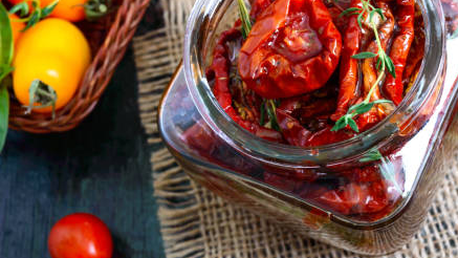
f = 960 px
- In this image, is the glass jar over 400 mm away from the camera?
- no
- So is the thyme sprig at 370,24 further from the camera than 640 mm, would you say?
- no
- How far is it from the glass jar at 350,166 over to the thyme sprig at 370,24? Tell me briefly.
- The glass jar at 350,166 and the thyme sprig at 370,24 are 44 mm apart.
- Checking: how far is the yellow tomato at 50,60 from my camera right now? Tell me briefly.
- Along the camera's viewing axis, the yellow tomato at 50,60 is 393 mm out.
